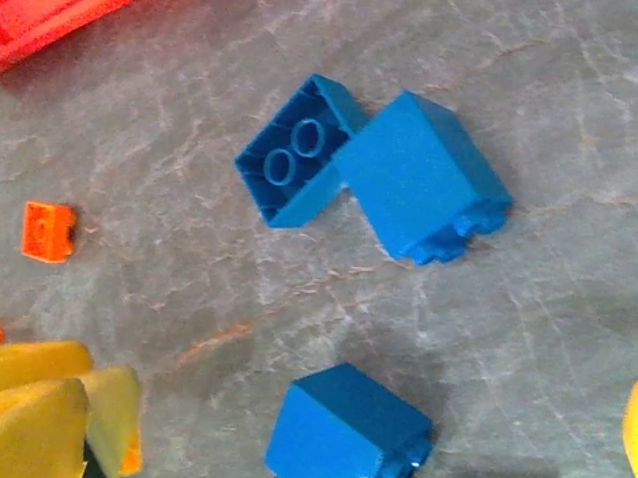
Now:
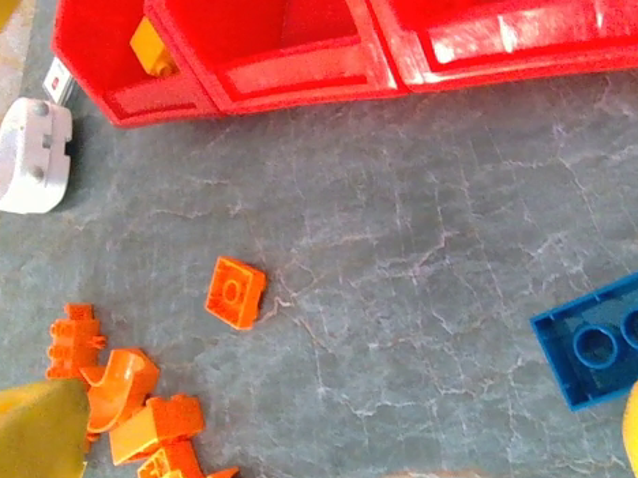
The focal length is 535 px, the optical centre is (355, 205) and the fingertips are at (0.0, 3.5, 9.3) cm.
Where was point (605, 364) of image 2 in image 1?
[288, 178]
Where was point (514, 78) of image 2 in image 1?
out of view
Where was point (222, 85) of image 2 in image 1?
out of view
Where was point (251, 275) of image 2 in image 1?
[54, 209]
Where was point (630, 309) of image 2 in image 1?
[299, 126]
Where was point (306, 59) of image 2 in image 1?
out of view
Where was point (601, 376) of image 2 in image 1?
[288, 190]
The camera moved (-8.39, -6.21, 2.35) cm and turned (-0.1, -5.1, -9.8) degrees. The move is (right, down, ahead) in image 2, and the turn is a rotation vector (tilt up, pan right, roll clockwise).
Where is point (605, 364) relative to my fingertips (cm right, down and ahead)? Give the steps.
Same point in image 1: (288, 178)
Lens distortion: small
Without the rotation = (288, 178) rotated by (0.1, 5.1, 9.8) degrees = (341, 170)
Disparity in x = 341 - 605 = -264 px
Pixels from centre = 341 - 355 = -14 px
Depth = (focal length × move right - pixels from centre × move ahead) / disparity = (535 × (-8.39) - (-14) × 2.35) / (-264) = (-4488.65 - (-32.9)) / (-264) = -4455.75 / (-264) = 16.9 cm
Right of the camera = (x - centre x) × depth / focal length = (605 - 355) × 16.9 / 535 = 7.9 cm
Down from the camera = (y - centre y) × depth / focal length = (364 - 205) × 16.9 / 535 = 5.0 cm
Offset = (right, down, depth) - fingertips = (7.9, 5.0, 16.9) - (0.0, 3.5, 9.3) = (7.9, 1.5, 7.6) cm
Between the fingers? no
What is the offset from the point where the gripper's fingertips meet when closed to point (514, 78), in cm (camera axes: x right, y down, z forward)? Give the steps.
Same point in image 1: out of view, so can't triangulate
Depth by eye ≈ 19.4 cm
Right of the camera = (x - centre x) × depth / focal length = (514 - 355) × 19.4 / 535 = 5.8 cm
Down from the camera = (y - centre y) × depth / focal length = (78 - 205) × 19.4 / 535 = -4.6 cm
Offset = (right, down, depth) - fingertips = (5.8, -4.6, 19.4) - (0.0, 3.5, 9.3) = (5.8, -8.1, 10.1) cm
Between the fingers? no
